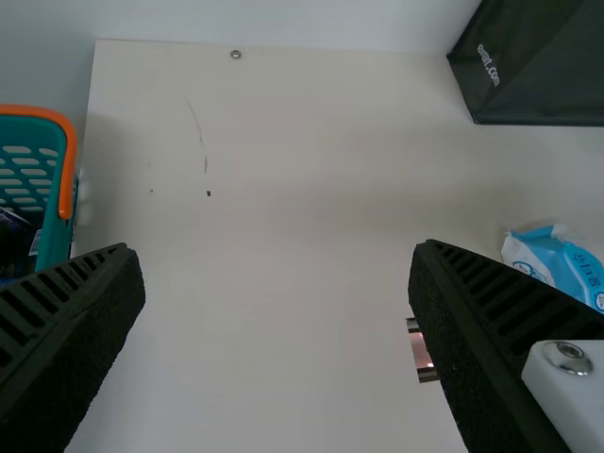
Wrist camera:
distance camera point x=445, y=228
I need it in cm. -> approx. 41.8cm
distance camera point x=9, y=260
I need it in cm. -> approx. 43.1cm
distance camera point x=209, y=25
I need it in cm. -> approx. 45.5cm
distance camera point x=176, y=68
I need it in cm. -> approx. 45.4cm
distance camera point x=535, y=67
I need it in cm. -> approx. 40.8cm
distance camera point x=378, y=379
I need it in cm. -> approx. 33.9cm
